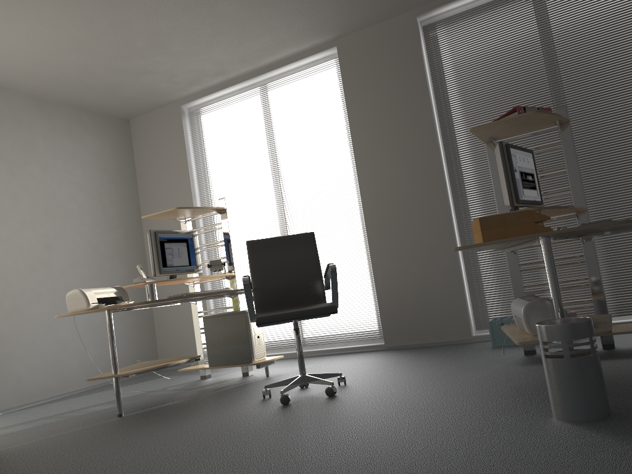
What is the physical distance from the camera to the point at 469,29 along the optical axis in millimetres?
4761

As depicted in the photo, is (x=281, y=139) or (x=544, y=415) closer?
(x=544, y=415)

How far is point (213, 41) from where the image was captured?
494cm

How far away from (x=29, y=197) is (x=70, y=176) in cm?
54

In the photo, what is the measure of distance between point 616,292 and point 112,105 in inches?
208

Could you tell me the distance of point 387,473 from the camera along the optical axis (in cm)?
181

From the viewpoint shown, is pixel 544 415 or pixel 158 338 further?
pixel 158 338

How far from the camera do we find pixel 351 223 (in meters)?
5.39

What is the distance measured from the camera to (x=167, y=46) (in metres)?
4.92

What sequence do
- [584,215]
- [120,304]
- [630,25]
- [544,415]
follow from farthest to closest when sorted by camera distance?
[630,25]
[120,304]
[584,215]
[544,415]

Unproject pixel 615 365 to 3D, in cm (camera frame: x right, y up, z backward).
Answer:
(160, -69, -293)

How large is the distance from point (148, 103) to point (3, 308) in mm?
2667

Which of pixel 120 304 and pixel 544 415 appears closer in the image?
pixel 544 415

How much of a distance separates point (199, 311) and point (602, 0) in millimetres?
4211

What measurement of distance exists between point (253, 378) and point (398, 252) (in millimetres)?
1689

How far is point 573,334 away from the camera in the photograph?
2.06 m

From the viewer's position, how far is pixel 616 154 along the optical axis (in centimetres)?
421

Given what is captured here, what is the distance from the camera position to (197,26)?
465 cm

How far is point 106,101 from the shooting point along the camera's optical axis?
5.94 meters

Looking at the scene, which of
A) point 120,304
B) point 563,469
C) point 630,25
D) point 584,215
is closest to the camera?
point 563,469

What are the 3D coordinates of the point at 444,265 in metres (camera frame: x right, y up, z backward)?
(1.12, -0.24, -4.76)

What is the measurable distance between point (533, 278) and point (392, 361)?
1.37 metres

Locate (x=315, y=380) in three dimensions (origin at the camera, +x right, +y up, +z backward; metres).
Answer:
(-0.01, -0.88, -3.37)
